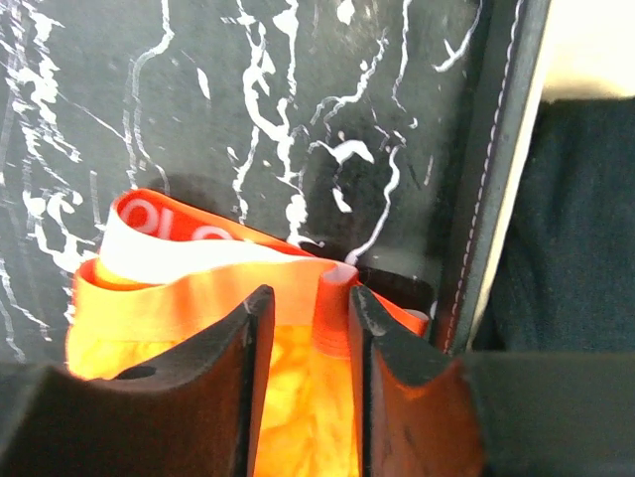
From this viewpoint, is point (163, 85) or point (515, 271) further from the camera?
point (163, 85)

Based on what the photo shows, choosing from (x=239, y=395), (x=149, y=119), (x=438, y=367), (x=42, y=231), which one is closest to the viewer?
(x=438, y=367)

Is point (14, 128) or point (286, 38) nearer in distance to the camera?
point (286, 38)

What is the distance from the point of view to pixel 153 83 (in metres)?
0.170

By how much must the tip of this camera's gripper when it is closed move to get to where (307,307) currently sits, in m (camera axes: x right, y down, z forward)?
(-0.001, 0.008, 0.023)

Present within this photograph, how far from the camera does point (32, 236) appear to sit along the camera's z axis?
21.6cm

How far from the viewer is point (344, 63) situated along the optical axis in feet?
0.499

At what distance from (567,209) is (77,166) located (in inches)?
7.54

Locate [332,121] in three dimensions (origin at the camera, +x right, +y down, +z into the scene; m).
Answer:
(0.006, -0.044, 0.162)

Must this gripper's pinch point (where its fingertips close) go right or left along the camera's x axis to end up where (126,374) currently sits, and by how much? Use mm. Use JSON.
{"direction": "left", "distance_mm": 30}

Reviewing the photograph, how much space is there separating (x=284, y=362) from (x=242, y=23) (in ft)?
0.427

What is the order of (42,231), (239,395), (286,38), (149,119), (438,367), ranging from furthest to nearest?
1. (42,231)
2. (149,119)
3. (286,38)
4. (239,395)
5. (438,367)

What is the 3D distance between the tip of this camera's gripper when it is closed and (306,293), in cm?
2.2

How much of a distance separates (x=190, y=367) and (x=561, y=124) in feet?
0.353

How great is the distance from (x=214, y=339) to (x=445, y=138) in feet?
0.358

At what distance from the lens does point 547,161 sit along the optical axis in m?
0.109

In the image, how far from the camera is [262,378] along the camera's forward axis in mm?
134

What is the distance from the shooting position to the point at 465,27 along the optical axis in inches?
5.49

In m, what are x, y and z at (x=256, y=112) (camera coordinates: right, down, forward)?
(-0.023, -0.048, 0.166)

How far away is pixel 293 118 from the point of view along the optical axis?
0.164m

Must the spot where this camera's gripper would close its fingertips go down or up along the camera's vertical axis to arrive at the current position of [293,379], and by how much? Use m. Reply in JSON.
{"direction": "down", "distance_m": 0.040}

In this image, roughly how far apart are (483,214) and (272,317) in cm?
8.0

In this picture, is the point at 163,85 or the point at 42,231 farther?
the point at 42,231

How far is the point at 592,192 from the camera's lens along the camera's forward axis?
0.336 feet

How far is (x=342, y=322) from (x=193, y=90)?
0.106 metres

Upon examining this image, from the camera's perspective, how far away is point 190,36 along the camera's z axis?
15.9 cm

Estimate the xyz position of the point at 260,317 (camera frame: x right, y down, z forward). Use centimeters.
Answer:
(-1.6, 2.3, 12.4)
